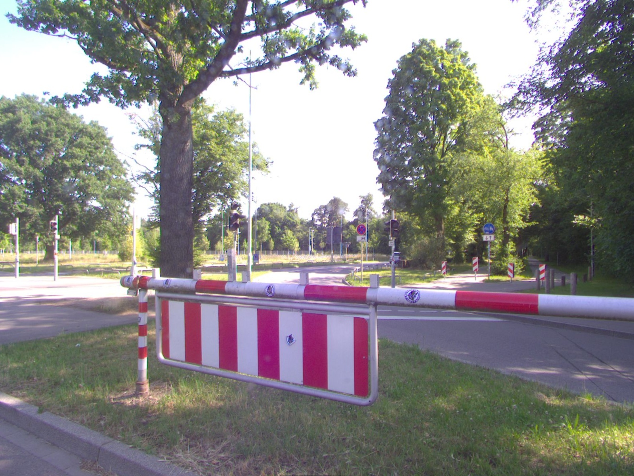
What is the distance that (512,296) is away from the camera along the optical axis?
50.0 ft

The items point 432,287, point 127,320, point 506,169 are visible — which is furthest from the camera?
point 506,169

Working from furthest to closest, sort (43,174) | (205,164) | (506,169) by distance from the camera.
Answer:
(43,174)
(205,164)
(506,169)

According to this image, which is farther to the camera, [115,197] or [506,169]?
[115,197]

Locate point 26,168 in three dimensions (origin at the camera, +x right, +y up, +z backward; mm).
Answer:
(-31020, 7136, -41043)

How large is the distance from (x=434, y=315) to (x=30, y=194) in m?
47.8

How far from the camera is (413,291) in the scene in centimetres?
1774

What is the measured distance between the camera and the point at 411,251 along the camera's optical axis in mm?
36190

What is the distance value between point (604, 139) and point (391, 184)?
27.3 meters

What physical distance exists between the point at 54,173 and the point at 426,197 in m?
41.1

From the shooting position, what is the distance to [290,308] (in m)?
11.0

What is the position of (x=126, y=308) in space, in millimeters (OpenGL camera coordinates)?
(-4546, -1616, -9154)

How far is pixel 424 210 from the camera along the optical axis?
33.9m

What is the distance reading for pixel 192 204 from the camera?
10795 millimetres

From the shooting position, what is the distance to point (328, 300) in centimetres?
1368

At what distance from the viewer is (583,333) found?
28.2 ft

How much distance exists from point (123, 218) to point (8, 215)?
1475 centimetres

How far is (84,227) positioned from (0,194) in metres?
9.04

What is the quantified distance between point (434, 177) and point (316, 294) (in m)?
21.1

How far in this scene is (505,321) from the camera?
10207mm

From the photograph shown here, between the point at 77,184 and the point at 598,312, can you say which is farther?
the point at 77,184

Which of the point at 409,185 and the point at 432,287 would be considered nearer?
the point at 432,287

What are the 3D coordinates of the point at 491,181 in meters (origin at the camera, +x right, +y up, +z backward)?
(10.73, 3.36, -24.18)
